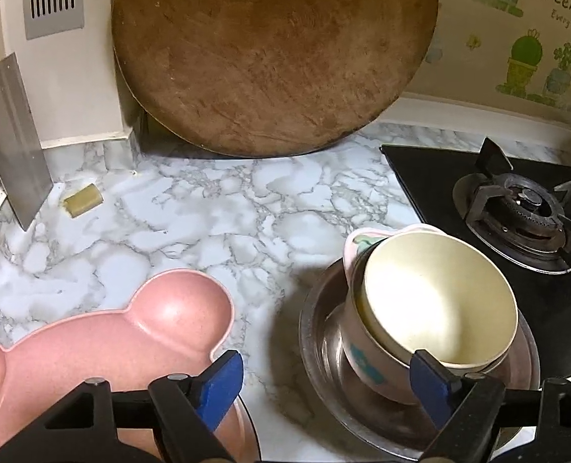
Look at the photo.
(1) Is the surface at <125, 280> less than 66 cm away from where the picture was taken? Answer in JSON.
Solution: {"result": true}
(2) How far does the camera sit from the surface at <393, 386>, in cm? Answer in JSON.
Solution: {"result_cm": 21.8}
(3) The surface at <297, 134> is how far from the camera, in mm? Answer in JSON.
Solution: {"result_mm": 490}
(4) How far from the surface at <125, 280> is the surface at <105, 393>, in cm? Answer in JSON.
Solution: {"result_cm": 27.3}
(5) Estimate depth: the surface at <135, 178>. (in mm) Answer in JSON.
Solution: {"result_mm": 459}
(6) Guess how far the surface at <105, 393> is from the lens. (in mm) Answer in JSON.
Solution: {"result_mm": 87}
